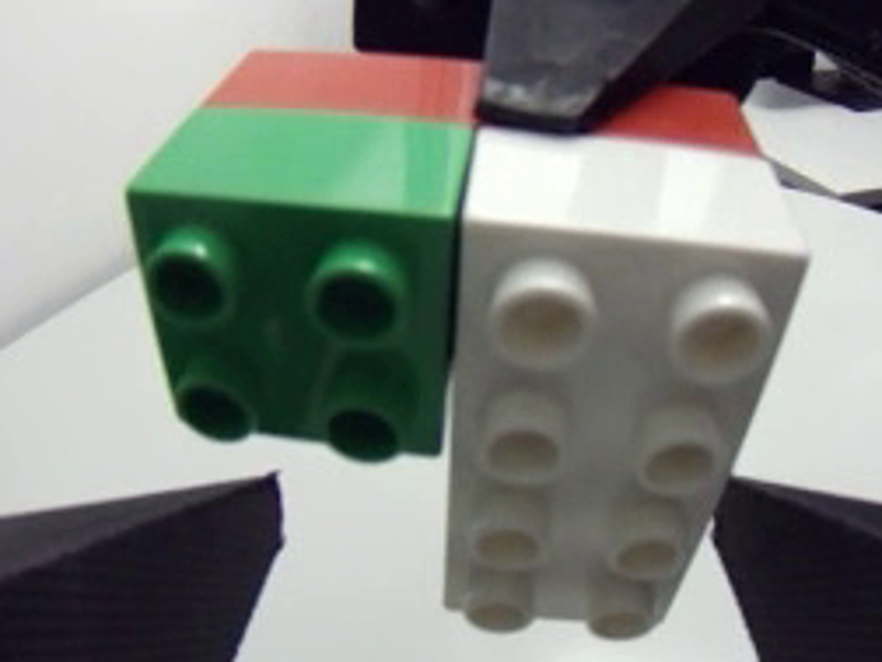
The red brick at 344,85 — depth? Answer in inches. Roughly 3.4 in
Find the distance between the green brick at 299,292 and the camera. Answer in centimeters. Roughly 7.1 cm
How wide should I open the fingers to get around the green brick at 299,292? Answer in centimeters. Roughly 2.9 cm
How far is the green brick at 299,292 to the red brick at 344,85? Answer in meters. Roughly 0.028 m
